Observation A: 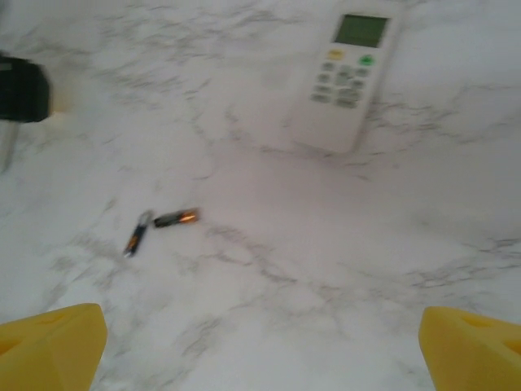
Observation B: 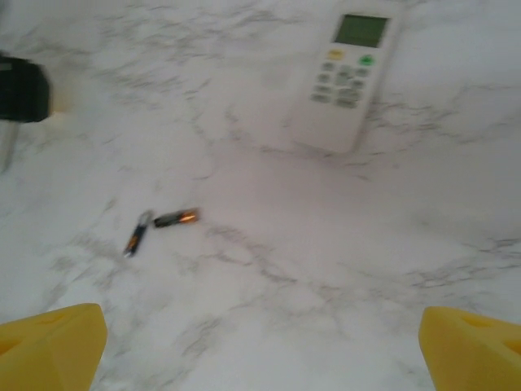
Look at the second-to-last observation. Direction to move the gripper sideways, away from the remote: left.
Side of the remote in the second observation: right.
